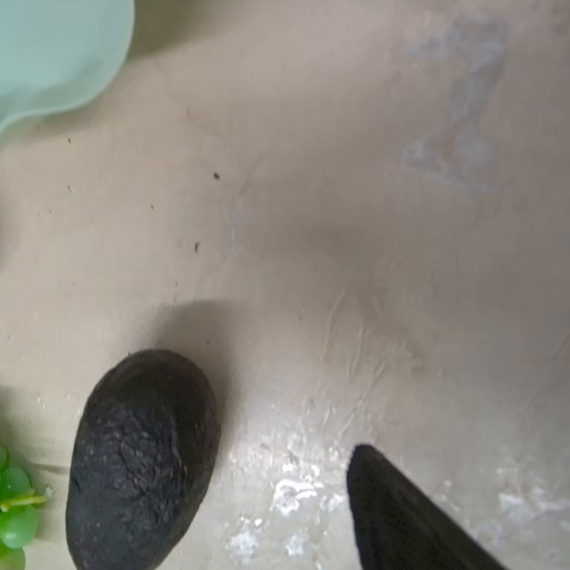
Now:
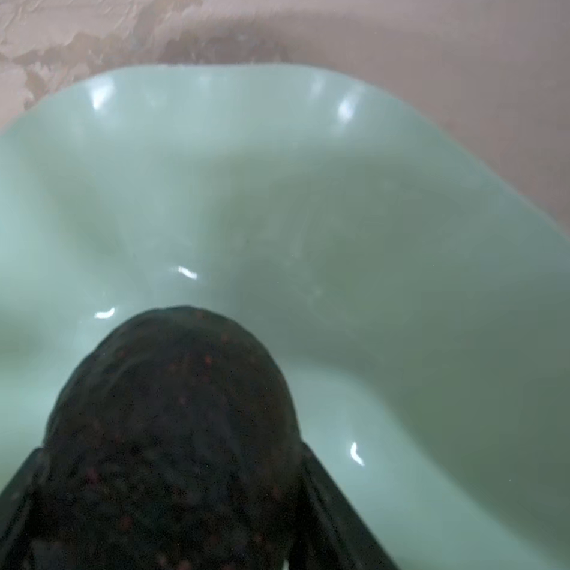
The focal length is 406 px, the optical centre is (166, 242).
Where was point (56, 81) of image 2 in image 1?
out of view
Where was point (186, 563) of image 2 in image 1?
moved
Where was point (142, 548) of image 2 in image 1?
moved
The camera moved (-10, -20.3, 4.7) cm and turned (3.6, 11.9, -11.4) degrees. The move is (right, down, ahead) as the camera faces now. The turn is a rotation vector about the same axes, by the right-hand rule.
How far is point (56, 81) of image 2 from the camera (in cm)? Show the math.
In image 1: out of view, so can't triangulate
Depth by eye: about 20.2 cm
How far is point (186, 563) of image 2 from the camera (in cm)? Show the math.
In image 1: it moved, so can't triangulate
Depth by eye: about 6.2 cm
